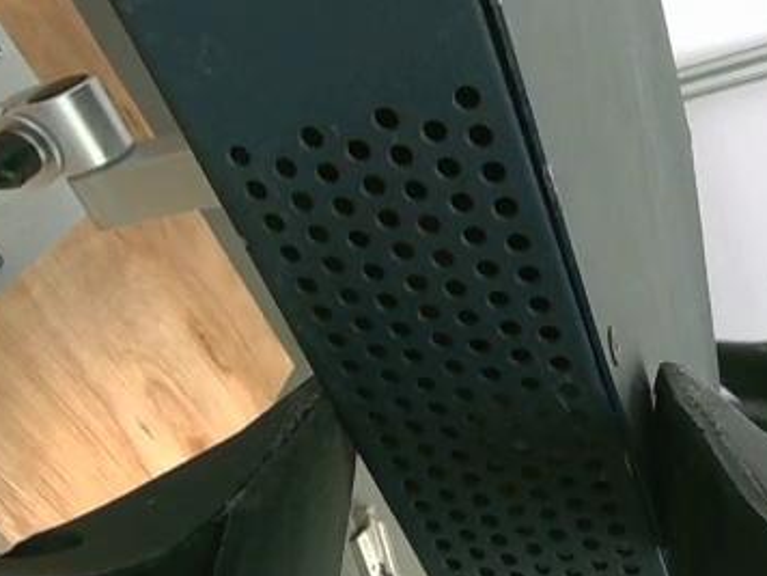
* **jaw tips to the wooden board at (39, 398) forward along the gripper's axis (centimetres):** 12.1
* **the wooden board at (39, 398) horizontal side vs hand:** left
